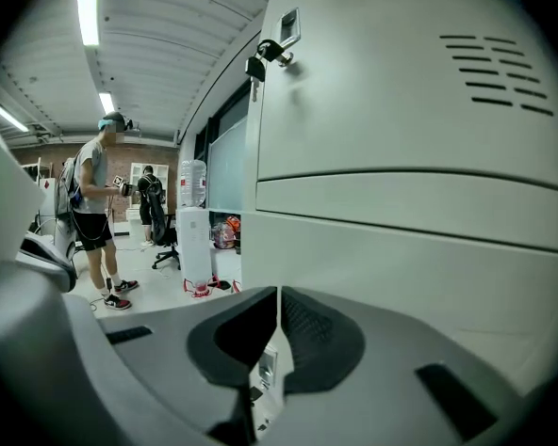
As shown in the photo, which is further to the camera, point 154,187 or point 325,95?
point 154,187

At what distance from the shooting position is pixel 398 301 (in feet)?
0.242

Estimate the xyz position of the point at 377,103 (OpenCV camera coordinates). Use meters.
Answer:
(0.060, -0.072, 0.059)

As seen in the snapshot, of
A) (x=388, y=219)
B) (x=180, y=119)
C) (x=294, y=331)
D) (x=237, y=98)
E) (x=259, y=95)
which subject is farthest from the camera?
(x=180, y=119)

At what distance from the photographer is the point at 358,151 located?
7.3 centimetres

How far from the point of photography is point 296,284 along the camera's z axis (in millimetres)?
127

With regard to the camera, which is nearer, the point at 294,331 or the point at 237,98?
the point at 294,331

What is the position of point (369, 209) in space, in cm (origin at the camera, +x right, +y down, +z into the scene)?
(5.2, -0.7, 7.3)

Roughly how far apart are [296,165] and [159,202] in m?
2.270

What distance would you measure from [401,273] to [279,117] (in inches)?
6.07

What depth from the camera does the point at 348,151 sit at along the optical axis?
7.8 centimetres

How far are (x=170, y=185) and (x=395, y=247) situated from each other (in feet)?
15.177

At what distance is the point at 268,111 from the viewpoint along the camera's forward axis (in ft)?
0.410

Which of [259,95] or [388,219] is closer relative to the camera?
[388,219]

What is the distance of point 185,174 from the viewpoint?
1.159 meters

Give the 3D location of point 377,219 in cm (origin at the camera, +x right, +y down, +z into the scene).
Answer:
(5.5, -0.1, 7.0)

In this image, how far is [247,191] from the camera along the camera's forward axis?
0.516 ft

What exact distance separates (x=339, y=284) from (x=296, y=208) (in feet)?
0.226

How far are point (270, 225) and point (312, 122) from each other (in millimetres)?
95

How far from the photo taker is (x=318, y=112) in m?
0.088

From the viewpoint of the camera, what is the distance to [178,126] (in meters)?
2.803

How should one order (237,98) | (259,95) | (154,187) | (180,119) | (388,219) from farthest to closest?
1. (180,119)
2. (237,98)
3. (154,187)
4. (259,95)
5. (388,219)

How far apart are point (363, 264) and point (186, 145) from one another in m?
4.085
